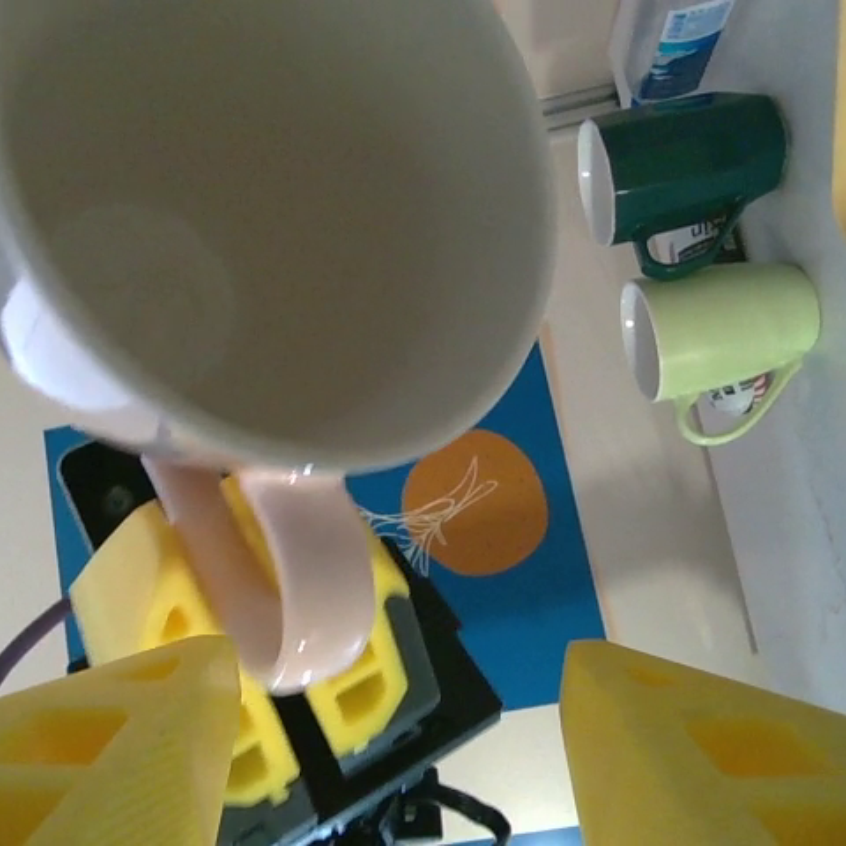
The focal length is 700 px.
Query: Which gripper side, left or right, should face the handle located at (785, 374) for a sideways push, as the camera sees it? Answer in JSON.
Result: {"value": "right"}
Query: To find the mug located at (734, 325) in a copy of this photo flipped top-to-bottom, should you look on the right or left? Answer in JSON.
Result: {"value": "right"}
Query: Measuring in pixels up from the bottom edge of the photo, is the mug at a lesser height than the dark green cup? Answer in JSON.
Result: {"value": "yes"}
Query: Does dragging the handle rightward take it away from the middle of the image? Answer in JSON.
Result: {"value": "yes"}
